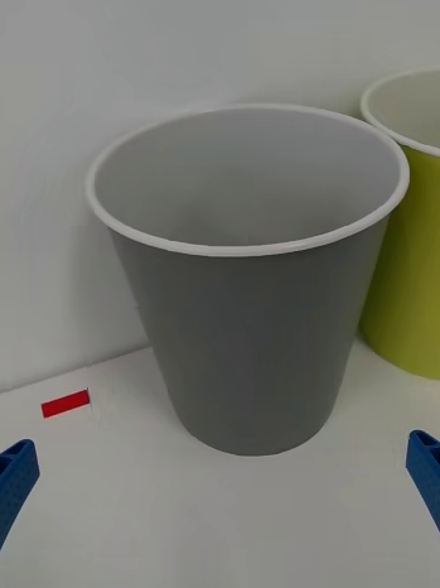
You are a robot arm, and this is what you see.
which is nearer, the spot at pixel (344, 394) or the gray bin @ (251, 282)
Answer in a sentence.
Comparing how far the spot at pixel (344, 394) and the gray bin @ (251, 282) are from the camera, the nearer is the gray bin @ (251, 282).
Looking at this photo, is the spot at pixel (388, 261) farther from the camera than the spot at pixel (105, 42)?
Yes.
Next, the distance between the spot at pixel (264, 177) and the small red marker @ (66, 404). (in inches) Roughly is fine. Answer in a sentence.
The straight-line distance between the spot at pixel (264, 177) and the small red marker @ (66, 404) is 11 inches.
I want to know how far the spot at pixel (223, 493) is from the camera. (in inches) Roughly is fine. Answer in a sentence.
From where the picture was taken, the spot at pixel (223, 493) is about 15 inches away.
